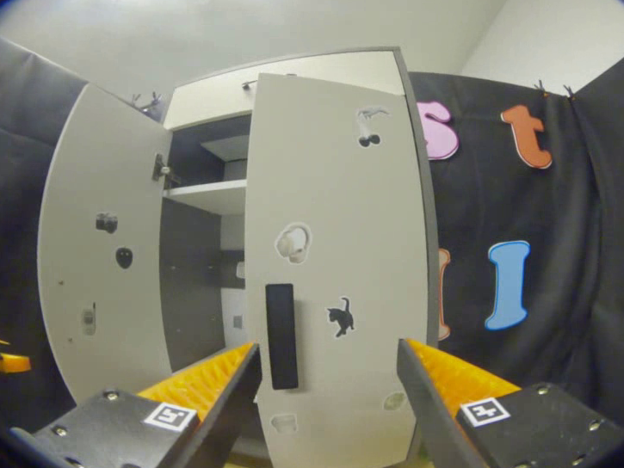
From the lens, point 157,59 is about 1580 millimeters away.
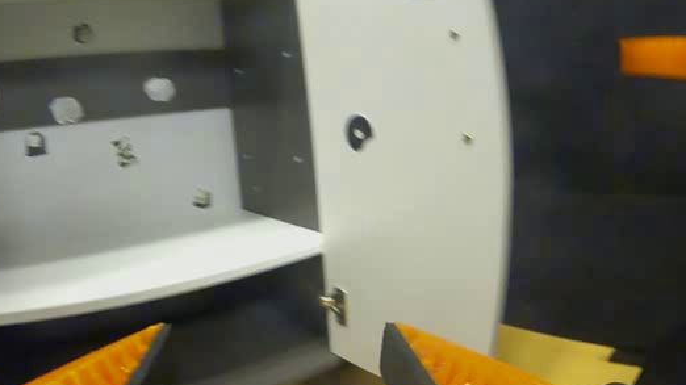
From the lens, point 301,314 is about 634 millimeters away.
